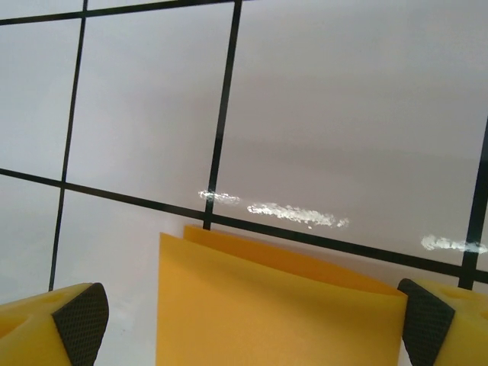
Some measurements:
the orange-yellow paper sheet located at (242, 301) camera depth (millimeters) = 126
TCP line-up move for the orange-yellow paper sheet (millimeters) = 3 left, then 27 down
